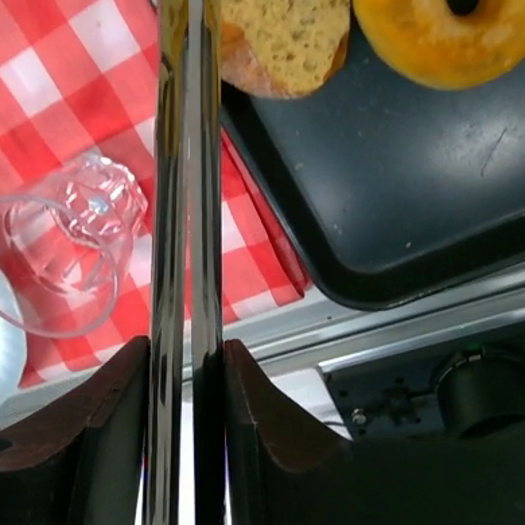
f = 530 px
Compute the distance along the gripper's forward axis from the finger tips to the slice. Give it in mm. Just the number. Don't guess: give "null" if it isn't shown.
169

